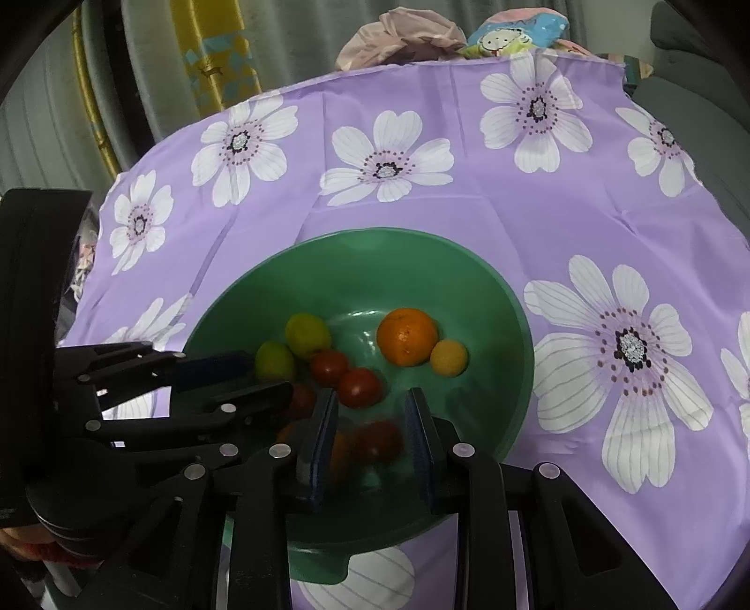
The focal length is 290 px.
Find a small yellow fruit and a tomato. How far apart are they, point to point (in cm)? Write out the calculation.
Small yellow fruit: at (449, 359), depth ≈ 18.7 cm
Tomato: at (329, 365), depth ≈ 20.1 cm
Gap in the image plane ≈ 8.2 cm
Depth gap = 20.1 - 18.7 = 1.4 cm
Distance = √(gap in the image plane² + depth gap²) = √(8.2² + 1.4²) = 8.3 cm
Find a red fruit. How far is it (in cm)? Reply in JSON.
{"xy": [378, 443], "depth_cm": 15.6}
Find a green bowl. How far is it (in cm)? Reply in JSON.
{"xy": [347, 278], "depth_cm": 23.1}
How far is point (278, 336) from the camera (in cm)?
23.3
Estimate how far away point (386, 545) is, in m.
0.07
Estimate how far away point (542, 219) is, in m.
0.33
